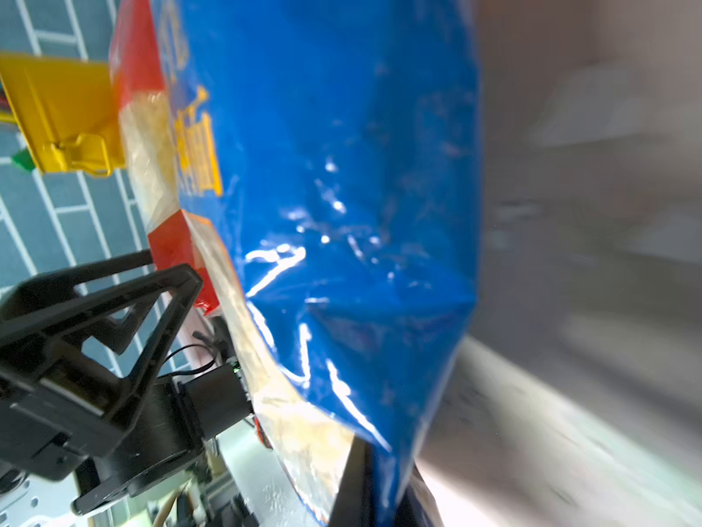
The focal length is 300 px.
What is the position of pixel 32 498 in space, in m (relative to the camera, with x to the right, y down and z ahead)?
(-0.235, 0.162, 0.227)

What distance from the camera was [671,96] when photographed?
0.198 ft

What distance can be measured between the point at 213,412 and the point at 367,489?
0.281 m

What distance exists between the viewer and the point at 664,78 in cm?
6.1

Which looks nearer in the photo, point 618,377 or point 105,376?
point 618,377

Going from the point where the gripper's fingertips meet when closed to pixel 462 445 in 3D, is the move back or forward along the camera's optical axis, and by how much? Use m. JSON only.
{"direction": "forward", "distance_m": 0.036}

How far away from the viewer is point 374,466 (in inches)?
2.89

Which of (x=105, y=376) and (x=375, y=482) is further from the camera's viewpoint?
(x=105, y=376)

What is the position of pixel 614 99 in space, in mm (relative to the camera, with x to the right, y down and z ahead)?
(62, -36, 67)

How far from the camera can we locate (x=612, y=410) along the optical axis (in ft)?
0.266

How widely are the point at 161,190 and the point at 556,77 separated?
21.2cm

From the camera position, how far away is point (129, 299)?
0.148m

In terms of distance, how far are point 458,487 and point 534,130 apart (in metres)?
0.147

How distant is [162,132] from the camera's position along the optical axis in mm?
185

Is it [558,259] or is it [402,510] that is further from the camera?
[558,259]

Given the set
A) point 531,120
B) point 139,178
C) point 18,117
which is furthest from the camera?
point 18,117

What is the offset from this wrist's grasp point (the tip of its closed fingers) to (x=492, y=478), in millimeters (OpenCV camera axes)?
(56, 32, 28)

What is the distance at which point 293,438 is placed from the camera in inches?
4.82

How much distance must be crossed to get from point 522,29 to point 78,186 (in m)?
0.557

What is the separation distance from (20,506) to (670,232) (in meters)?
0.393

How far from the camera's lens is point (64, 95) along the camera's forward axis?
0.868 ft

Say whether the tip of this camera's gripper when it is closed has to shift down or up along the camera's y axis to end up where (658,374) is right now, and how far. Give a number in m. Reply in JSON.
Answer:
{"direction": "up", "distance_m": 0.027}

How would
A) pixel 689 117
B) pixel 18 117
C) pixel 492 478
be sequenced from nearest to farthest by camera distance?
pixel 689 117, pixel 492 478, pixel 18 117

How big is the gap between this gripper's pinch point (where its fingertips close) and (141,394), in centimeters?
11.7

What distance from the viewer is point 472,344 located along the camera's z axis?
4.43 inches

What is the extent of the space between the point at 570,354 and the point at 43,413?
0.189 metres

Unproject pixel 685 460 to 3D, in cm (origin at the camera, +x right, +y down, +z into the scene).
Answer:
(8.7, 4.8, 7.1)
